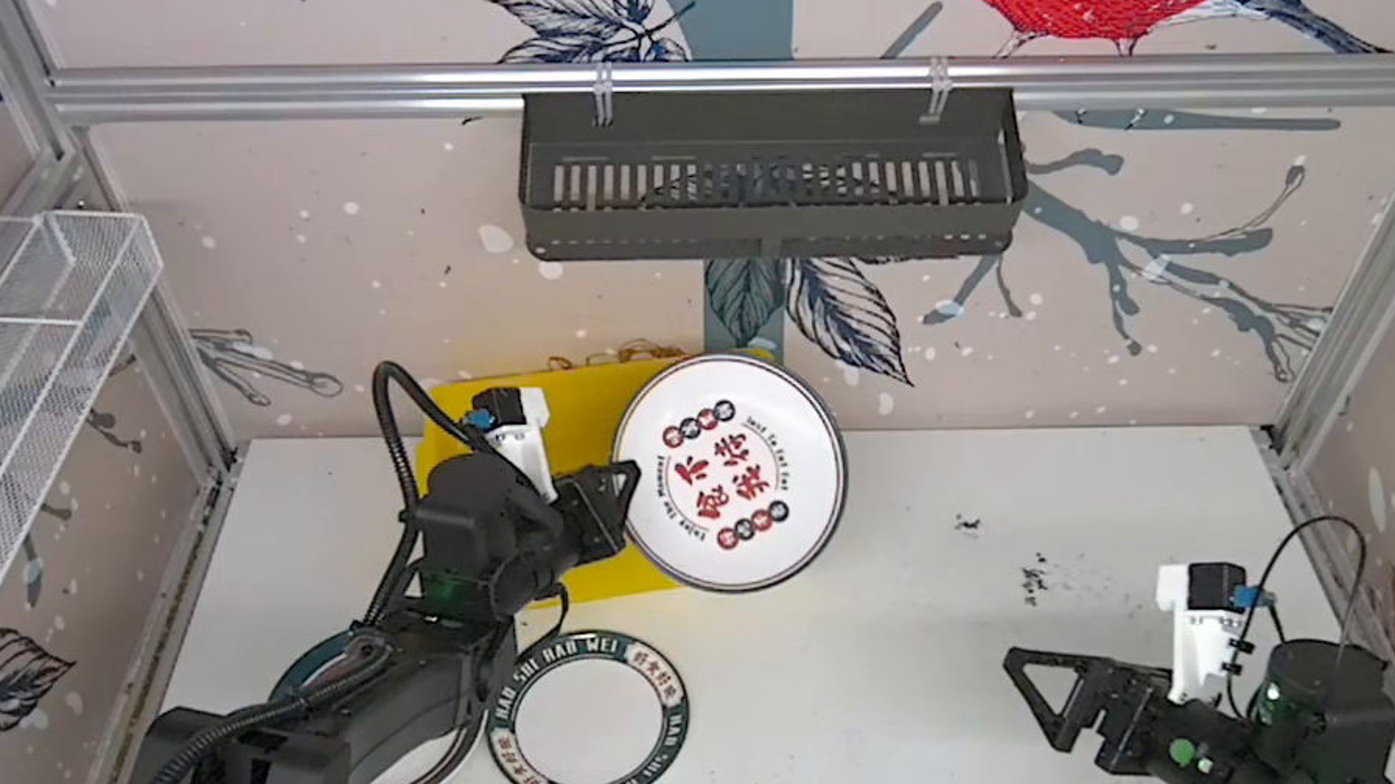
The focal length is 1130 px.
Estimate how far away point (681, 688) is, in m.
1.025
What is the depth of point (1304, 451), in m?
1.277
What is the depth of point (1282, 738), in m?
0.636
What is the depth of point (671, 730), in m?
1.000
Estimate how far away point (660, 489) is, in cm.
93.3
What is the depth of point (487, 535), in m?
0.734
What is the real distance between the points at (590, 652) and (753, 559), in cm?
21.9
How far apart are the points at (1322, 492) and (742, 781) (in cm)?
77.0
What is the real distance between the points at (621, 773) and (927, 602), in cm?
35.1
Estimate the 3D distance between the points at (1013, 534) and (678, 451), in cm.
41.5
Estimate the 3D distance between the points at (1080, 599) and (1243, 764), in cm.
45.5
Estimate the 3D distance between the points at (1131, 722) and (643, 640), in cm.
48.5
